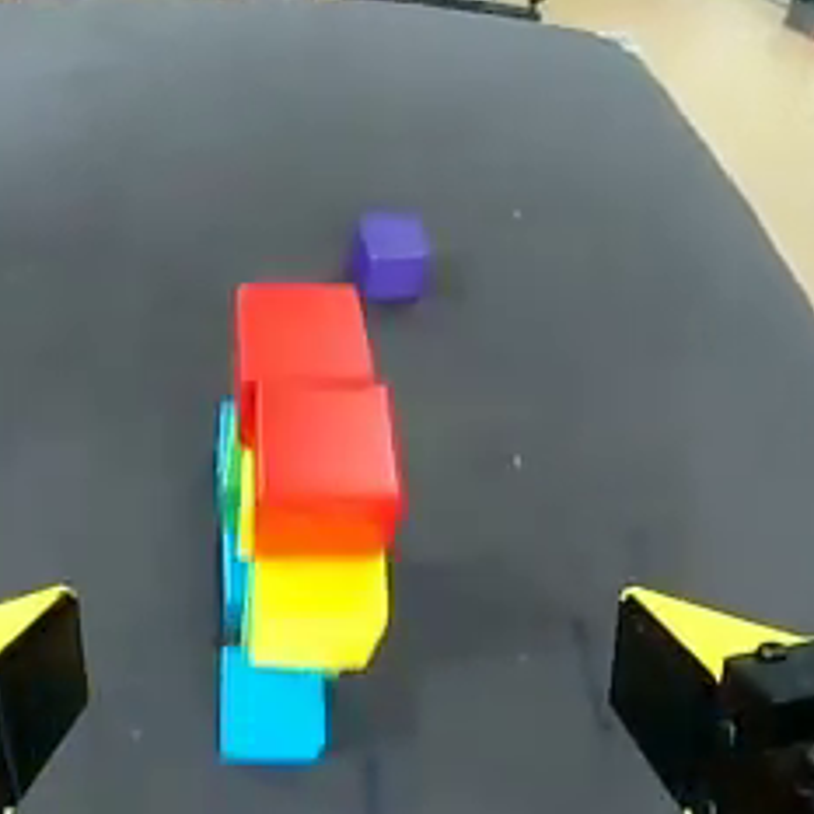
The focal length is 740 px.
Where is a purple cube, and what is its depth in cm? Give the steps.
Position in the image: (386, 253)
Opposite edges: (391, 211), (391, 302)
Size in pixels = 302 - 211 = 91 px
Actual size ≈ 4.4 cm
Depth = focal length × actual size / size in pixels = 740 × 4.4 / 91 = 35.8 cm
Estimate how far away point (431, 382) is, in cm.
32.7
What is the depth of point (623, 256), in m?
0.412
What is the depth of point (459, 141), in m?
0.470
